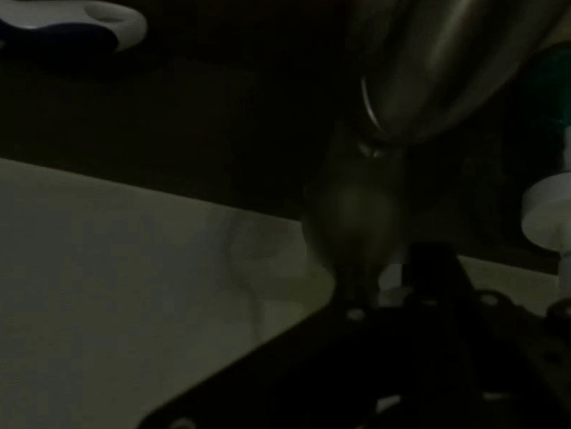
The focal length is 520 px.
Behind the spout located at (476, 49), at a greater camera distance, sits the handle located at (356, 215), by 12cm.
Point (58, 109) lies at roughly 38cm from the camera.
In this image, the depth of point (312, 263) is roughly 35cm.
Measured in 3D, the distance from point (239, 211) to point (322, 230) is 14cm.
